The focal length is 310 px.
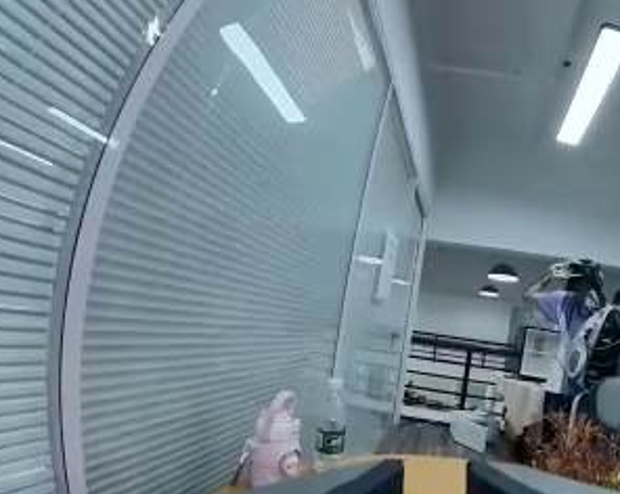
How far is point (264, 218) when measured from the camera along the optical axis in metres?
0.90

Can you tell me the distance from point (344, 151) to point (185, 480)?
118.3 centimetres

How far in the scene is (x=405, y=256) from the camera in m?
2.62

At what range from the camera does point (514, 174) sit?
319.4 centimetres

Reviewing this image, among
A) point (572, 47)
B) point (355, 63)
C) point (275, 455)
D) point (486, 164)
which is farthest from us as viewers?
point (486, 164)

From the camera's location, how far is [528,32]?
2.05m

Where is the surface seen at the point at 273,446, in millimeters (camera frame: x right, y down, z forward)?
(-92, 362, 542)

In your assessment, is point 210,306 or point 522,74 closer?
point 210,306

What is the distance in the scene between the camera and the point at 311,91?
101.2 cm

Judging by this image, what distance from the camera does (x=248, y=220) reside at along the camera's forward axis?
840mm

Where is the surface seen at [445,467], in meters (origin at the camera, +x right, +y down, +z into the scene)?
(0.322, 0.593, 0.659)

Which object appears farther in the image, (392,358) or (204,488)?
(392,358)

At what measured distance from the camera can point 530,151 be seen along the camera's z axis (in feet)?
10.36

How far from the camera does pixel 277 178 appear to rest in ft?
3.06

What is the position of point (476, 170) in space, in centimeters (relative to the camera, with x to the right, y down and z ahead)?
(187.2, -98.5, 340.5)

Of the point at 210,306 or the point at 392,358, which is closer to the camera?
the point at 210,306

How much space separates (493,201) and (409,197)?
1440 mm

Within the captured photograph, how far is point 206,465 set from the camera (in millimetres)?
702

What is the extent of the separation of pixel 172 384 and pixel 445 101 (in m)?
3.56

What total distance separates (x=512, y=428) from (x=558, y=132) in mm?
2613

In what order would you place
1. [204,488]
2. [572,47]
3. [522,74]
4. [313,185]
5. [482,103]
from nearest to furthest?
[204,488] → [313,185] → [572,47] → [522,74] → [482,103]

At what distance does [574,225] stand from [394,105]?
2.65 meters

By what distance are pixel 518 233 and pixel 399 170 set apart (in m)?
1.95
